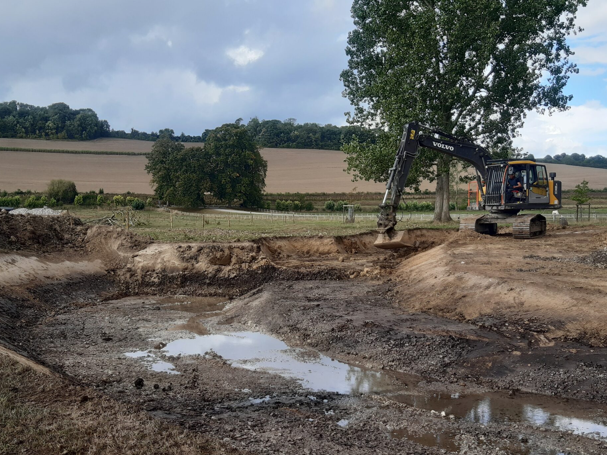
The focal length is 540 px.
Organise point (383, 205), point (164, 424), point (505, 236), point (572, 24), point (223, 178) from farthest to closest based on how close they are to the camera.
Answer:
1. point (223, 178)
2. point (572, 24)
3. point (505, 236)
4. point (383, 205)
5. point (164, 424)

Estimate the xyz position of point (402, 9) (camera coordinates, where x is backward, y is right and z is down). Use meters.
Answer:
(-29.26, 5.21, -11.43)

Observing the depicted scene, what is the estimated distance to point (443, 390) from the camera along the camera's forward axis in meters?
8.60

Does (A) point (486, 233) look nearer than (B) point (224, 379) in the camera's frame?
No

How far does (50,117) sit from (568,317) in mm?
83381

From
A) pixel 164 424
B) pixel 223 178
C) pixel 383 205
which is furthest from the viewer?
pixel 223 178

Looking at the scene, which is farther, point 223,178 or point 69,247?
point 223,178

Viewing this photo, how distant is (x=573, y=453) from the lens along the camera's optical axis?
634 cm

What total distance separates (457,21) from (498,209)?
417 inches

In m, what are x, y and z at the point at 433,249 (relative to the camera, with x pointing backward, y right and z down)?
(-17.71, 4.23, 0.71)

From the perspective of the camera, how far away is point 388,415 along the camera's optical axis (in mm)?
7459

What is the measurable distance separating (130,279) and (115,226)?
695 cm

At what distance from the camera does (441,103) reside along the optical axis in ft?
94.1

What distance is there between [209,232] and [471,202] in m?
13.4

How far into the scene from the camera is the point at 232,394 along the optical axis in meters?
8.26

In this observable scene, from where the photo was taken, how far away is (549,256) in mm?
15906

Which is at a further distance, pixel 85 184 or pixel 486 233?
pixel 85 184

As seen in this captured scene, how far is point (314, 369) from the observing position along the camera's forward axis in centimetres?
982

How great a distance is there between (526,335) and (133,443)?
24.7ft

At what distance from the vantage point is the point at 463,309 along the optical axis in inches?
475

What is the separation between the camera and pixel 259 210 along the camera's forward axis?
51.3 meters

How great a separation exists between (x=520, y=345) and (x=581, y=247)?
29.8 feet

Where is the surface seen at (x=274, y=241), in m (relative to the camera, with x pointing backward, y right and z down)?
(-21.54, -1.17, 0.57)
